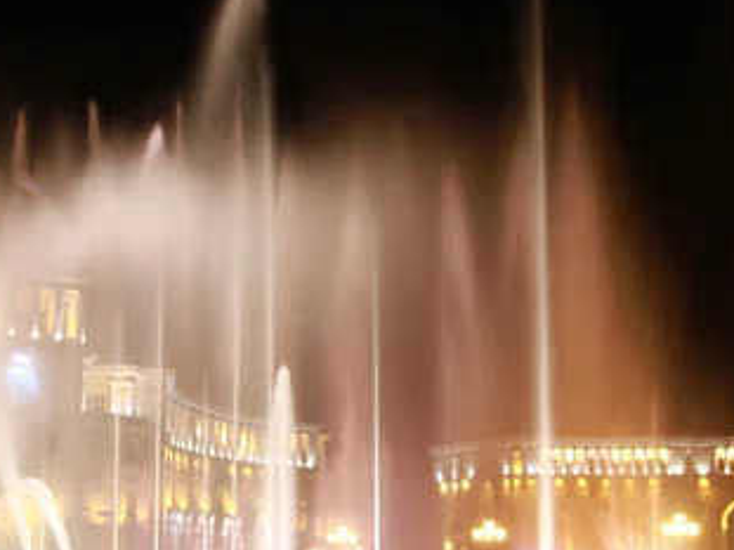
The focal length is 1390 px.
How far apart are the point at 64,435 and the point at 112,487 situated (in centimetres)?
442

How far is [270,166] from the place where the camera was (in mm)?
38033

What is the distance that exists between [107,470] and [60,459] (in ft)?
12.8

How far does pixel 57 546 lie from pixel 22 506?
2.90 meters

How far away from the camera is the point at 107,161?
178 ft

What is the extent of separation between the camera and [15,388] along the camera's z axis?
72.7 m

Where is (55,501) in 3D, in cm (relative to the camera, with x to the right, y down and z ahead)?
(-1596, 1161, 7071)

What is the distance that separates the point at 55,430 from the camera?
73831mm

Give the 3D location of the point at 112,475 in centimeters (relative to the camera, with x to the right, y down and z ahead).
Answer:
(-1415, 1113, 7667)

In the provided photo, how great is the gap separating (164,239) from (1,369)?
78.5 feet

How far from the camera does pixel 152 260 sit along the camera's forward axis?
195 feet

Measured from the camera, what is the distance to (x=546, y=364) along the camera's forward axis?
2272 centimetres

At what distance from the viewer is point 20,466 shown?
233 ft

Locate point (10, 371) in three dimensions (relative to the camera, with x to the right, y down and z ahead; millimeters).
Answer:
(-18724, 5091, 72884)

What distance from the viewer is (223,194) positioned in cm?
4362

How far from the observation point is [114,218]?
63444 millimetres

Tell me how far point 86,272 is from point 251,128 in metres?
42.7

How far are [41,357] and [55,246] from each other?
20.0ft
